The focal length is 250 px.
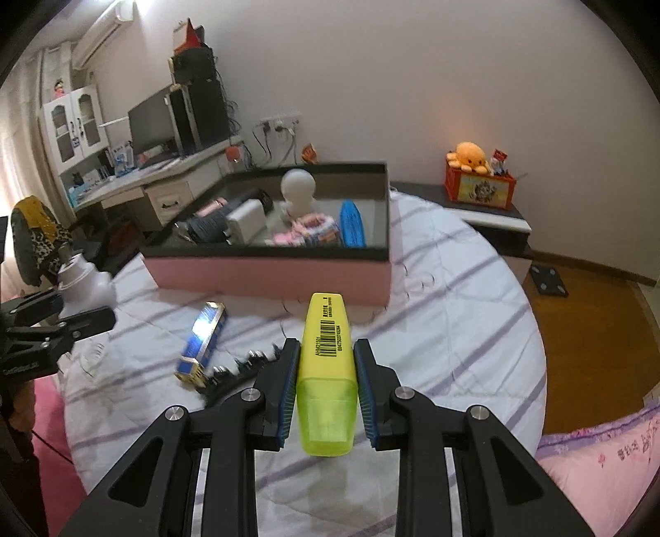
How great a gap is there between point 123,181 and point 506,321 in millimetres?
1823

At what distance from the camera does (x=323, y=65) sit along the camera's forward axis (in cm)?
89.7

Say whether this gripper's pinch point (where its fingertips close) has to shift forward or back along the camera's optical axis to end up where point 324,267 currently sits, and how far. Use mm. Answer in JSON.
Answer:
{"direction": "forward", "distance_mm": 75}

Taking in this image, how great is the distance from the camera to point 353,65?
869mm

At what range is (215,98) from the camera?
3.181 feet

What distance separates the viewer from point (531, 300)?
1.020 metres

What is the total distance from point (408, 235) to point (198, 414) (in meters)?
0.283

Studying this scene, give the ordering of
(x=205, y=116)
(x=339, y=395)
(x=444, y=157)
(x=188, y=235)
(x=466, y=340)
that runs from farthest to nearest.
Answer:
1. (x=444, y=157)
2. (x=205, y=116)
3. (x=188, y=235)
4. (x=466, y=340)
5. (x=339, y=395)

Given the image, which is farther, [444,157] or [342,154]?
[342,154]

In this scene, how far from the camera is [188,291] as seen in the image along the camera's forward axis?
26.4 centimetres

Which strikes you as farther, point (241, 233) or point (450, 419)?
point (241, 233)

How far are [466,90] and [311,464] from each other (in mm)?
1399

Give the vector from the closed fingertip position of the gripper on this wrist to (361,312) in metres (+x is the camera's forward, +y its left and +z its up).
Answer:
(0.087, -0.030, 0.012)

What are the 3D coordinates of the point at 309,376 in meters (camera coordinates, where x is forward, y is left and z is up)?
(0.095, 0.006, -0.036)

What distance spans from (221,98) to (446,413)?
1.512 metres

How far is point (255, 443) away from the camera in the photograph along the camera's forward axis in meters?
0.064

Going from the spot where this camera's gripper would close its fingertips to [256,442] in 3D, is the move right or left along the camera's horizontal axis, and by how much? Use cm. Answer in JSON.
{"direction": "left", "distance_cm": 2.2}

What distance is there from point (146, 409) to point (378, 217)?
1.126ft

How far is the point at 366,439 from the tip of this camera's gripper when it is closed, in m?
0.065

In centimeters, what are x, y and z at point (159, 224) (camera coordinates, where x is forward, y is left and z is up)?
(193.7, 151.7, 54.4)

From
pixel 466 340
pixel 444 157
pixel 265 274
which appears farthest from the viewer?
pixel 444 157

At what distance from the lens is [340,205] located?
36.8cm

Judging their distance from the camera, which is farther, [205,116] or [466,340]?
[205,116]

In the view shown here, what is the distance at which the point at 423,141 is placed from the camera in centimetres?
105.5

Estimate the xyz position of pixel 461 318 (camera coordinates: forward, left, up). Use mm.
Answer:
(195, -117, -30)

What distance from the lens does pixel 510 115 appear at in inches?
31.08

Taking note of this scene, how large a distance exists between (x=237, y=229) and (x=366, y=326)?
198 mm
